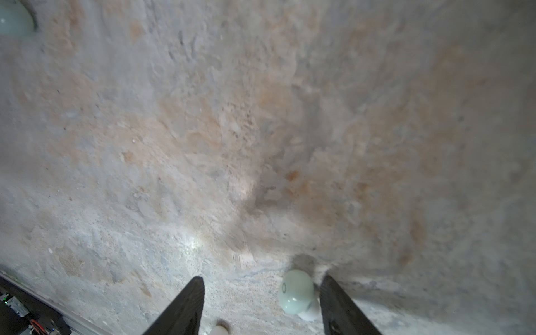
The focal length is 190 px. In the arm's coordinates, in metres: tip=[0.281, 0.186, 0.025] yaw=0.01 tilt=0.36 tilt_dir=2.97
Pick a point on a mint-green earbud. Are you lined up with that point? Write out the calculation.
Mint-green earbud: at (296, 291)
Going straight down, the gripper lands at: (263, 268)
Gap right in the picture ≈ 0.020 m
Gap up in the picture ≈ 0.000 m
Picture right, in the arm's axes = (cos(yaw), sin(yaw)) = (cos(0.01), sin(0.01)) = (1.000, 0.010)
Picture up, in the arm's axes = (-sin(yaw), cos(yaw)) = (-0.010, 1.000)
Move = gap right * picture right + gap up * picture up = 0.020 * (1.000, 0.010) + 0.000 * (-0.010, 1.000) = (0.020, 0.000) m
Goal = tip + move = (0.281, 0.186) + (0.020, 0.000) = (0.301, 0.186) m
Distance to move = sqrt(0.020^2 + 0.000^2) = 0.02000 m
Lined up (within 0.02 m)? 0.02000 >= 0.02, so no
